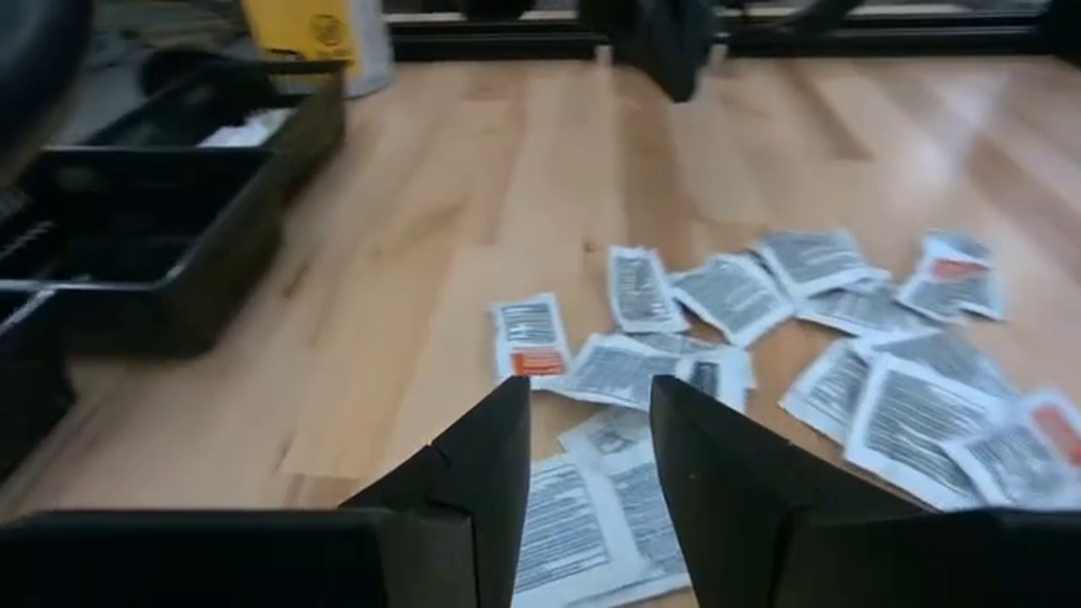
- the thin white packet at (647, 313) depth value: 25.3 cm.
- the thin white packet at (647, 313) real width: 3.0 cm.
- measured depth of the black slotted bin at (141, 230): 31.5 cm.
- Euclidean distance the thin white packet at (647, 313) to the black slotted bin at (141, 230): 29.3 cm.
